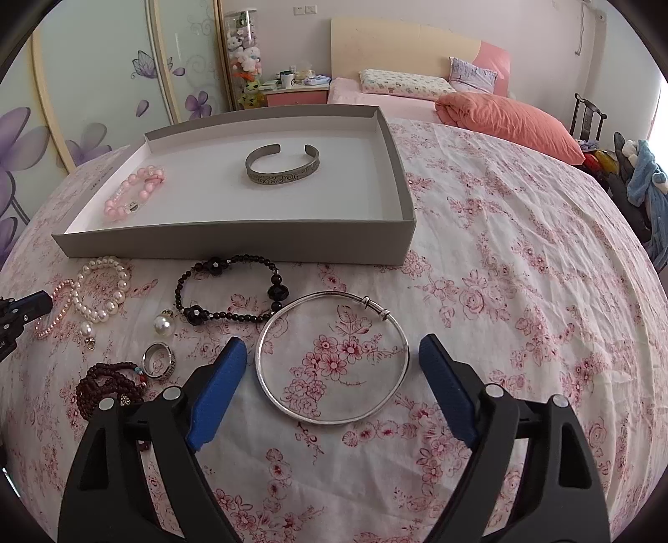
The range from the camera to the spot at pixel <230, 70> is 145.6 cm.
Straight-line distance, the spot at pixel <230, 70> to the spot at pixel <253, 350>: 224.4 cm.
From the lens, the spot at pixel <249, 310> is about 13.2 cm away.
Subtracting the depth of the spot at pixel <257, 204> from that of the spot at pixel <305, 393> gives -7.8 cm.
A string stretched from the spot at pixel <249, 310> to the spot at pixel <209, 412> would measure 6.8 cm.
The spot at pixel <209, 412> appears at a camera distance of 7.0 cm.
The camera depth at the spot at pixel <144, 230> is 12.7 cm.
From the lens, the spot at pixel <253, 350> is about 11.9 cm away.
